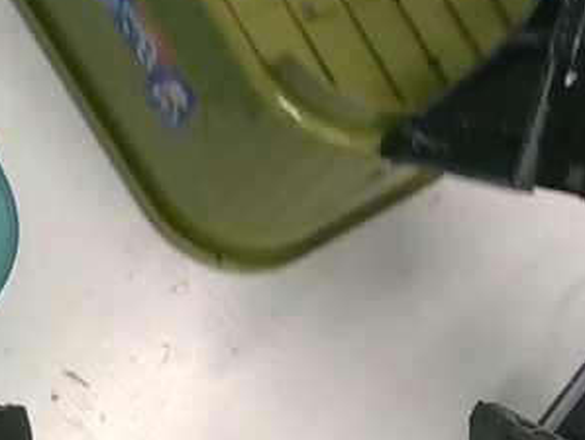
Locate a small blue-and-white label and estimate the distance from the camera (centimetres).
(136,20), 40 centimeters
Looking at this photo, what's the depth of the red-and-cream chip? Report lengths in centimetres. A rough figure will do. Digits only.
No red-and-cream chip visible
